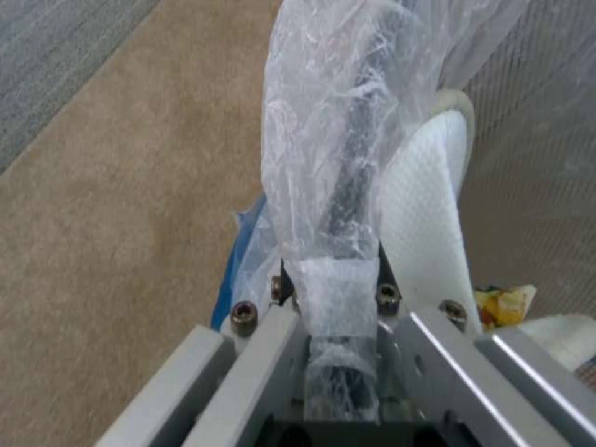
In three-dimensional space, how far apart are the surface at (534,210) and the yellow wrapper at pixel (503,304)?
A) 5.0 in
B) 2.3 in
B)

In three-dimensional space, how far apart are the surface at (396,76) and the surface at (300,45)?
A) 0.7 in
B) 0.3 in
C) 2.9 in
D) 1.4 in
D)

In three-dimensional space, how far apart are the surface at (311,289) and the surface at (411,382)?
1.4 in

In three-dimensional space, how far apart are the surface at (271,416) and the surface at (423,351)?
A) 0.7 in
B) 1.1 in
C) 1.6 in
D) 2.4 in
C)

Compared with the yellow wrapper at pixel (503,304), is the surface at (311,289) farther from the camera?
A) Yes
B) No
B)

Work out how far the surface at (396,76) is from the camera's viewpoint.
A) 8.0 in
B) 4.1 in
C) 2.1 in
B)

